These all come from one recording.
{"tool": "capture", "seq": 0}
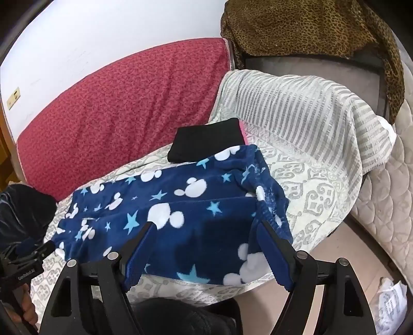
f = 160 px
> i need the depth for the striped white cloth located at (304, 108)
Close to 35.6cm.
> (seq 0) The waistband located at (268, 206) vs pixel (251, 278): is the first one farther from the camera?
yep
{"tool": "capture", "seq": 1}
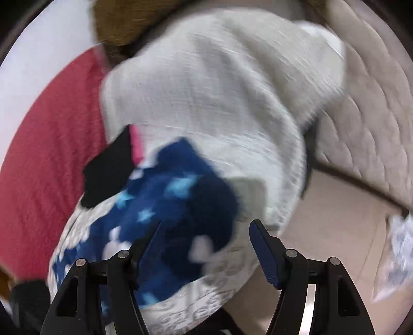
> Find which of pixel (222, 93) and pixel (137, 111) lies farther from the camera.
Pixel (137, 111) is deeper.
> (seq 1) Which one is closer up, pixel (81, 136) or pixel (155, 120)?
Pixel (155, 120), by the look of it.
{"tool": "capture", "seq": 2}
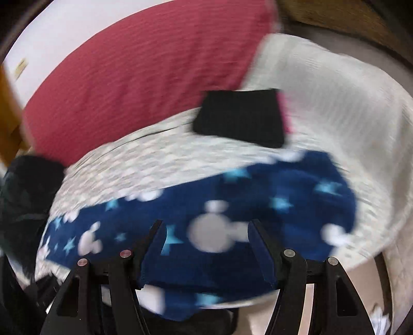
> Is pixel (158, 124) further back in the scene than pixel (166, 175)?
yep
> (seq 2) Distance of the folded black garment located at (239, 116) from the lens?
The depth is 43.2cm.
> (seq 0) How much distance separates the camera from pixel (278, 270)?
Its depth is about 7.4cm.
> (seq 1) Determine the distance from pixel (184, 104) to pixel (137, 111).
About 22.1cm apart.
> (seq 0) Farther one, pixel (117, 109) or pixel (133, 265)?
Pixel (117, 109), I'd say.
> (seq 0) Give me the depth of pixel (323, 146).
33.8cm from the camera.
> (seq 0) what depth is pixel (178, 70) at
54.7cm from the camera.
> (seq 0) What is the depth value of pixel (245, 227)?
Maybe 25.1cm.
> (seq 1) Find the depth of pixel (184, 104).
Somewhere near 28.0cm.
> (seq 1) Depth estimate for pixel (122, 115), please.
I'd say 47.4cm.
